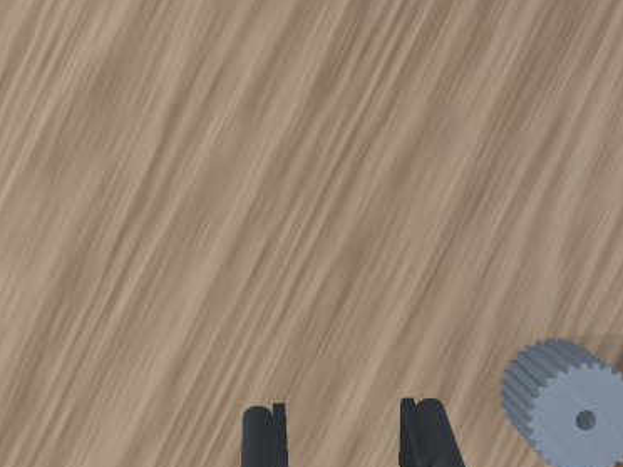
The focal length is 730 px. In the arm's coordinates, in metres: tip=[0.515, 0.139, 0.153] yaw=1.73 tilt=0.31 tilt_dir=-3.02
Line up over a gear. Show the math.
Gear: pixel (556, 400)
Going straight down, the gripper lands at: (310, 311)
Gap right in the image ~ 0.061 m
Gap up in the image ~ -0.020 m
Image right, in the arm's axes = (cos(yaw), sin(yaw)) = (cos(1.73), sin(1.73)) = (-0.159, 0.987)
Image up, in the arm's axes = (-sin(yaw), cos(yaw)) = (-0.987, -0.159)
Move = gap right * image right + gap up * image up = 0.061 * (-0.159, 0.987) + (-0.020) * (-0.987, -0.159) = (0.010, 0.063) m
New position = tip + move = (0.515, 0.139) + (0.010, 0.063) = (0.525, 0.202) m
Length of the move = sqrt(0.010**2 + 0.063**2) = 0.064 m
Lined up before moving (within 0.02 m)? 0.064 >= 0.02, so no
